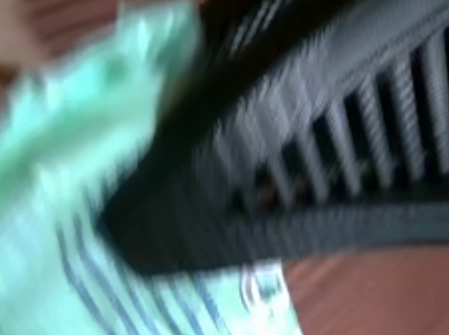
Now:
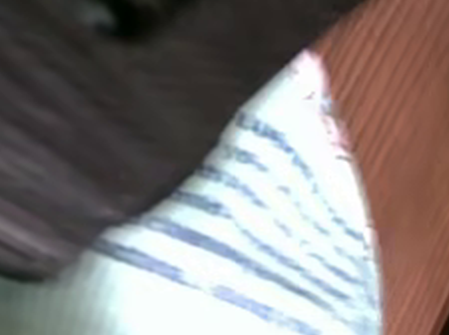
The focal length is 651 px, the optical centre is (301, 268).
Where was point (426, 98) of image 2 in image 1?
out of view
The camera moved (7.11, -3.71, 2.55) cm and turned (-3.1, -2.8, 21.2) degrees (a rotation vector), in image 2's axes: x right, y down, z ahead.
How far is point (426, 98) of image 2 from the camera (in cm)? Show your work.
In image 1: out of view, so can't triangulate
Depth ≈ 39.0 cm
